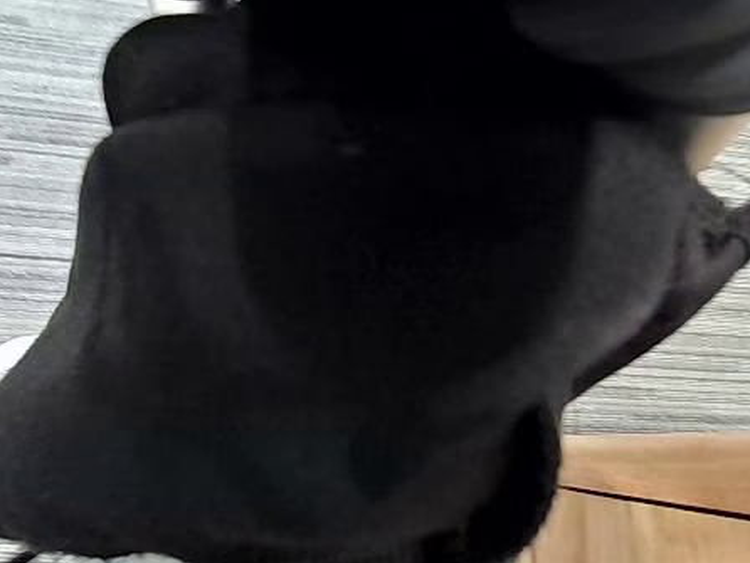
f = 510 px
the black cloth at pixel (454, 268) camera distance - 6.5 centimetres.
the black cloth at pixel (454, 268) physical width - 8.1 centimetres.
